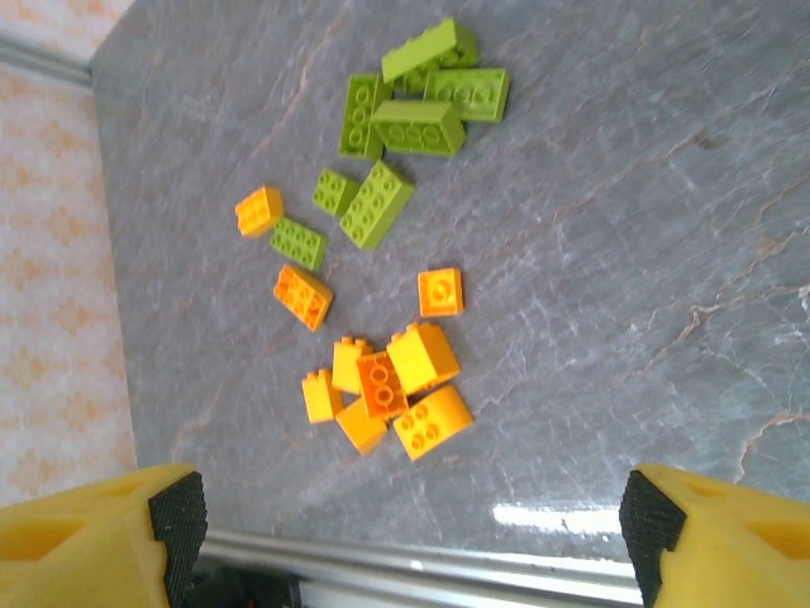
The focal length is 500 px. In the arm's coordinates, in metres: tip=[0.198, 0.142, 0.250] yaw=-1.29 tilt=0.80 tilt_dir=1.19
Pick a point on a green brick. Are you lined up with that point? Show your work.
Green brick: pixel (446, 44)
Going straight down, the gripper lands at: (676, 361)
Offset right in the picture ≈ -0.131 m
Offset up in the picture ≈ 0.206 m
Picture right, in the arm's axes = (cos(yaw), sin(yaw)) = (cos(-1.29), sin(-1.29)) = (0.277, -0.961)
Picture up, in the arm's axes = (-sin(yaw), cos(yaw)) = (0.961, 0.277)
Move = offset right * picture right + offset up * picture up = -0.131 * (0.277, -0.961) + 0.206 * (0.961, 0.277) = (0.162, 0.183) m
Goal = tip + move = (0.198, 0.142) + (0.162, 0.183) = (0.360, 0.325) m
Length of the move = sqrt(0.162^2 + 0.183^2) = 0.244 m
Lined up (within 0.02 m)? 0.244 >= 0.02, so no
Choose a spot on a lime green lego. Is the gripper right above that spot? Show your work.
Lime green lego: pixel (384, 195)
Going straight down, the gripper lands at: (676, 361)
Offset right in the picture ≈ -0.198 m
Offset up in the picture ≈ 0.115 m
Picture right, in the arm's axes = (cos(yaw), sin(yaw)) = (cos(-1.29), sin(-1.29)) = (0.277, -0.961)
Picture up, in the arm's axes = (-sin(yaw), cos(yaw)) = (0.961, 0.277)
Move = offset right * picture right + offset up * picture up = -0.198 * (0.277, -0.961) + 0.115 * (0.961, 0.277) = (0.056, 0.222) m
Goal = tip + move = (0.198, 0.142) + (0.056, 0.222) = (0.254, 0.364) m
Length of the move = sqrt(0.056^2 + 0.222^2) = 0.229 m
Lined up (within 0.02 m)? 0.229 >= 0.02, so no
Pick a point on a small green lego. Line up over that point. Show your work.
Small green lego: pixel (294, 240)
Going straight down, the gripper lands at: (676, 361)
Offset right in the picture ≈ -0.315 m
Offset up in the picture ≈ 0.091 m
Picture right, in the arm's axes = (cos(yaw), sin(yaw)) = (cos(-1.29), sin(-1.29)) = (0.277, -0.961)
Picture up, in the arm's axes = (-sin(yaw), cos(yaw)) = (0.961, 0.277)
Move = offset right * picture right + offset up * picture up = -0.315 * (0.277, -0.961) + 0.091 * (0.961, 0.277) = (0.000, 0.328) m
Goal = tip + move = (0.198, 0.142) + (0.000, 0.328) = (0.198, 0.470) m
Length of the move = sqrt(0.000^2 + 0.328^2) = 0.328 m
Already lined up (within 0.02 m)? 0.328 >= 0.02, so no
